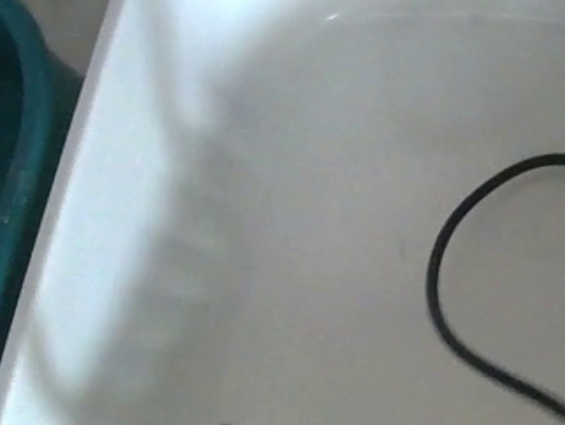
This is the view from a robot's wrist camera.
Operator: Which is at less depth: the spot at pixel <130, 248> or the spot at pixel <334, 71>?
Robot: The spot at pixel <130, 248>
Operator: Which is at less depth: the spot at pixel <400, 208> or the spot at pixel <27, 387>?
Robot: The spot at pixel <27, 387>
Operator: Please report the distance between the lens and the spot at pixel <453, 355>. I need it in meters.
Robot: Around 0.180 metres
Operator: What depth would a depth sensor at the camera report for the spot at pixel <509, 0>, in meters?
Robot: Around 0.196 metres
Operator: the depth at the spot at pixel <367, 151>, in meters?
Robot: Around 0.205 metres
